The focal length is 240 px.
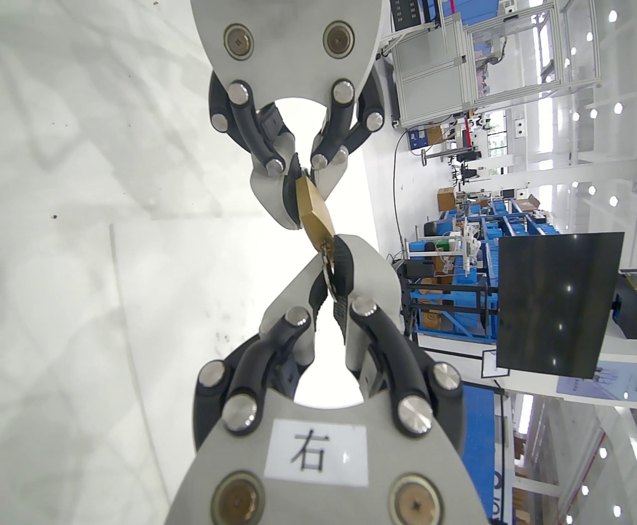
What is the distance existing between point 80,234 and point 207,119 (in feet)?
0.463

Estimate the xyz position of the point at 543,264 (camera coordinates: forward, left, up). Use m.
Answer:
(1.848, -1.772, -0.119)

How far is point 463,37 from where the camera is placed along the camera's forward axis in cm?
236.2

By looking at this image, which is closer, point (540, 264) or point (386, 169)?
point (540, 264)

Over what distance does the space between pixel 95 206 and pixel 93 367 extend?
108 millimetres

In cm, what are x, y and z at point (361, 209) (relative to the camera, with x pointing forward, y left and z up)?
(47.1, -7.4, 8.1)

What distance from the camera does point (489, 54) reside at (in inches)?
95.41

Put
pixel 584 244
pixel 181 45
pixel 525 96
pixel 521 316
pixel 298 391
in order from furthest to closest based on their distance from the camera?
1. pixel 525 96
2. pixel 521 316
3. pixel 584 244
4. pixel 298 391
5. pixel 181 45

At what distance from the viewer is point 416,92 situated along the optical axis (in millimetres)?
2786

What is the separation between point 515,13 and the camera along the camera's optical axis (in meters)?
2.134

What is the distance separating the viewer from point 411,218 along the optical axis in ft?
11.916

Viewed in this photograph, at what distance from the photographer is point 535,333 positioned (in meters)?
2.051

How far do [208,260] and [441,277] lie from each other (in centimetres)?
335.0

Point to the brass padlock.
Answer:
[314,213]

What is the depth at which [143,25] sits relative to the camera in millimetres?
162

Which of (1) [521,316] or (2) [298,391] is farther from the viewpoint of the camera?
(1) [521,316]

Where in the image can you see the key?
(326,261)

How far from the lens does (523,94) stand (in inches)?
92.12

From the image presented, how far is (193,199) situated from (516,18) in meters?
3.692

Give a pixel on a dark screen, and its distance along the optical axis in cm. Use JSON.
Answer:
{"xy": [558, 303], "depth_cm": 188.6}
